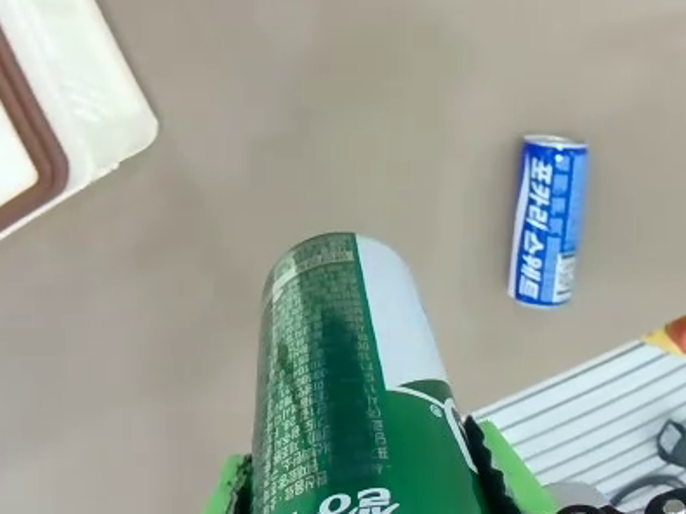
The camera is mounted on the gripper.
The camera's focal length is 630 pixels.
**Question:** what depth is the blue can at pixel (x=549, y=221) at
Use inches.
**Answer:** From where the picture was taken, the blue can at pixel (x=549, y=221) is about 18.2 inches away.

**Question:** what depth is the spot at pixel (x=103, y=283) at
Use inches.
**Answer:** From where the picture was taken, the spot at pixel (x=103, y=283) is about 20.1 inches away.

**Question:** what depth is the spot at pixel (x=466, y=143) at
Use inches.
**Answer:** From where the picture was taken, the spot at pixel (x=466, y=143) is about 19.3 inches away.

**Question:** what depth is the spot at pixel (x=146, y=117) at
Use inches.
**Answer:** From where the picture was taken, the spot at pixel (x=146, y=117) is about 18.0 inches away.

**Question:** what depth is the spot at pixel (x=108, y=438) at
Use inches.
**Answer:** From where the picture was taken, the spot at pixel (x=108, y=438) is about 22.0 inches away.

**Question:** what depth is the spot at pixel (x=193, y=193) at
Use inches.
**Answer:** From where the picture was taken, the spot at pixel (x=193, y=193) is about 19.4 inches away.

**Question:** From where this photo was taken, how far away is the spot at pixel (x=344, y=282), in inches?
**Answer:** The scene depth at the spot at pixel (x=344, y=282) is 6.8 inches.

